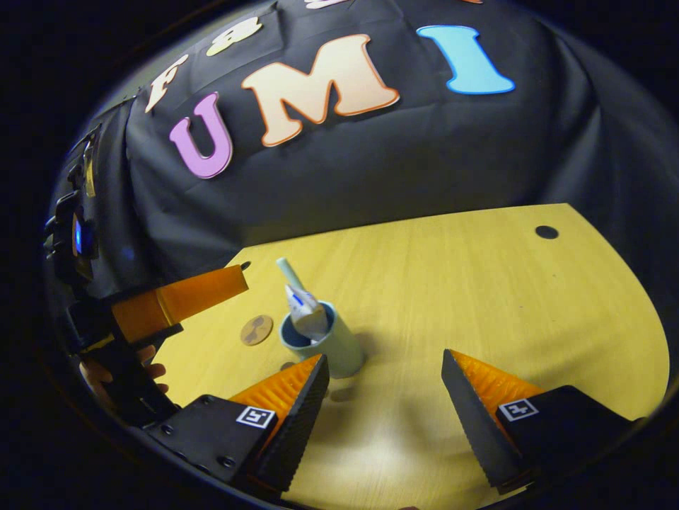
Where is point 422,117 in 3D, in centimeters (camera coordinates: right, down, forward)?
(16.3, -34.7, 38.9)

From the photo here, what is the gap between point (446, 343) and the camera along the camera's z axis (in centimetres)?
25.2

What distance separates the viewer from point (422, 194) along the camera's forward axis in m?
0.517

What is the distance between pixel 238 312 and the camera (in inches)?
19.89

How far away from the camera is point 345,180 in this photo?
554 mm

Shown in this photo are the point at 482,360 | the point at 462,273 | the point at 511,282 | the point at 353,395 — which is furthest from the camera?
the point at 462,273

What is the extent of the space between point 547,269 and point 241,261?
866 mm

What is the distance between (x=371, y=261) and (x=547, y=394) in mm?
439

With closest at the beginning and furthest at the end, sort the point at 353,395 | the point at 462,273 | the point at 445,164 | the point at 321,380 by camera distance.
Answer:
the point at 321,380, the point at 353,395, the point at 462,273, the point at 445,164

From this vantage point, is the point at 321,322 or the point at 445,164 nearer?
the point at 321,322

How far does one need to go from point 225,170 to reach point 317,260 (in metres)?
0.435

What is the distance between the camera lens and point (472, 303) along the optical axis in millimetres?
286

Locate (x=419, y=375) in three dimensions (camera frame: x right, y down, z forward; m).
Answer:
(0.092, 0.169, 0.230)

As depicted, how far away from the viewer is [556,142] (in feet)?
0.942

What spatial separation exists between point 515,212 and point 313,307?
53.3 centimetres

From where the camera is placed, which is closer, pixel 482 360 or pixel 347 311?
pixel 482 360

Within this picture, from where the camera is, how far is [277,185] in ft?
2.019

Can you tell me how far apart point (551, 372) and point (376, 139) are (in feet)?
1.921

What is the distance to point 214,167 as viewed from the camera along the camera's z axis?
0.576 metres

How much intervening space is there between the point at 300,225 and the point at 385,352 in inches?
20.30

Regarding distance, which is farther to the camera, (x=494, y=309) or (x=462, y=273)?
(x=462, y=273)

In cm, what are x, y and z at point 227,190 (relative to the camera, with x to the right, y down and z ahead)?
(-36.5, -22.6, 63.1)

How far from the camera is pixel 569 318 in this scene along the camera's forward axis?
6.89 inches
